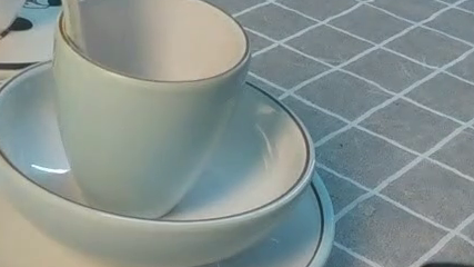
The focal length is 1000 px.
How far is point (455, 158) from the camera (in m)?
0.494
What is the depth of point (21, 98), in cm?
41.1
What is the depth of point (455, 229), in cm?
43.9
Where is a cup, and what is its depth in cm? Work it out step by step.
Location: (148, 90)
Endpoints: (56, 84), (228, 119)
Apparent span = √((228 − 56)² + (119 − 84)²) = 176 px
Physical span ≈ 6.5 cm
Distance = focal length × physical span ÷ apparent span = 1000 × 6.5 ÷ 176 = 36.9 cm
